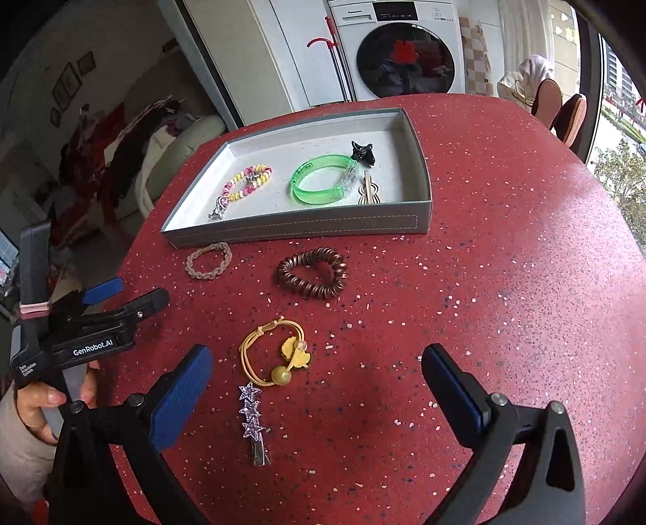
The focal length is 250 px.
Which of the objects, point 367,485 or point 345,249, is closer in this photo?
point 367,485

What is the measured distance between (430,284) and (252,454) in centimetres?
17.7

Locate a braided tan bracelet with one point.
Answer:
(209, 260)

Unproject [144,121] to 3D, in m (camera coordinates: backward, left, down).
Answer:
(-0.839, 0.862, -0.776)

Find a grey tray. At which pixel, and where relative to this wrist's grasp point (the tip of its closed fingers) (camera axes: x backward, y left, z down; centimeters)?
(299, 233), offset (-9.2, 1.6, -7.5)

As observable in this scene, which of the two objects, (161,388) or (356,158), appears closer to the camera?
(161,388)

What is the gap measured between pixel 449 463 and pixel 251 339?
0.164 meters

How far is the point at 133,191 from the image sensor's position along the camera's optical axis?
888 millimetres

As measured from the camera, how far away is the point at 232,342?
0.190m

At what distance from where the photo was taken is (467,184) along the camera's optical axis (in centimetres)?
21.2

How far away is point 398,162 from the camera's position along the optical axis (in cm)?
25.4

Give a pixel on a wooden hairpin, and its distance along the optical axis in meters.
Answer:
(368, 190), 0.234 meters

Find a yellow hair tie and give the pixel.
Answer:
(277, 351)

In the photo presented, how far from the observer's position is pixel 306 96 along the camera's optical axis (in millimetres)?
1107

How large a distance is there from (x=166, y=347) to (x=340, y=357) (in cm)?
17.1

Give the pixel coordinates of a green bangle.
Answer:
(323, 183)

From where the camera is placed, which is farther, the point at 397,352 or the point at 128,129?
the point at 128,129

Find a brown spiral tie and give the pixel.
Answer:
(311,272)

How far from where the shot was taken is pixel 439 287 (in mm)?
166

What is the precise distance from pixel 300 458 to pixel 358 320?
104 mm

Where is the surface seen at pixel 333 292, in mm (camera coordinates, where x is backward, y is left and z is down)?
(-178, -12, 12)

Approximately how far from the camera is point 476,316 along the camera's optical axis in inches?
5.74

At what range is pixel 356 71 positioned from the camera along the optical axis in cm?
90.4
